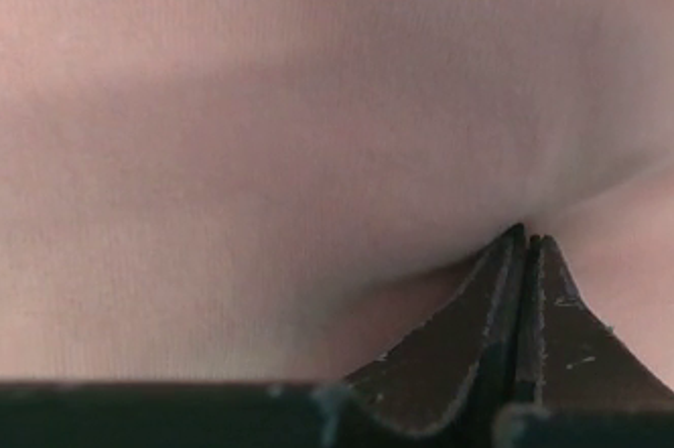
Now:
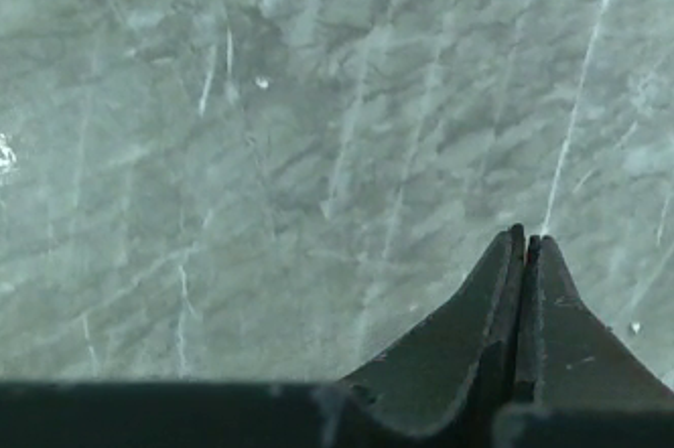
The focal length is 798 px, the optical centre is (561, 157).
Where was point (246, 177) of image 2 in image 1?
out of view
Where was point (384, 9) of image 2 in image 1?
hidden
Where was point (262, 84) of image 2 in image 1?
hidden
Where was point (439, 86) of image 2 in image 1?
hidden
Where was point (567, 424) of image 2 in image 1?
on the gripper
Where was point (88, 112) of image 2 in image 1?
out of view
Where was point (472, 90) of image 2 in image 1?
hidden
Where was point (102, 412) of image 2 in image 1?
on the gripper
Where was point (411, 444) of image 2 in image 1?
on the gripper
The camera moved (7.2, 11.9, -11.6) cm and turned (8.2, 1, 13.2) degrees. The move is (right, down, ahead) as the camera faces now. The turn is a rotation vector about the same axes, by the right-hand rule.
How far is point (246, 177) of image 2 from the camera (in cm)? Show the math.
In image 1: out of view, so can't triangulate
Depth by eye ≈ 28.7 cm
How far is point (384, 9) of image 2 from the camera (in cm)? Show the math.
In image 1: hidden, so can't triangulate
Depth by eye ≈ 29.7 cm
